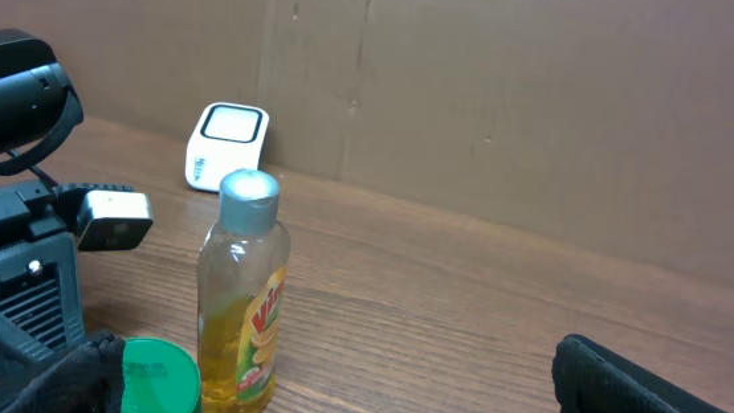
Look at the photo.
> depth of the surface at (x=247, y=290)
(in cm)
22.4 cm.
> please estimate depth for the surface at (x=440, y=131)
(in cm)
59.7 cm.
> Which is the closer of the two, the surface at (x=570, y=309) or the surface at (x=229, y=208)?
The surface at (x=229, y=208).
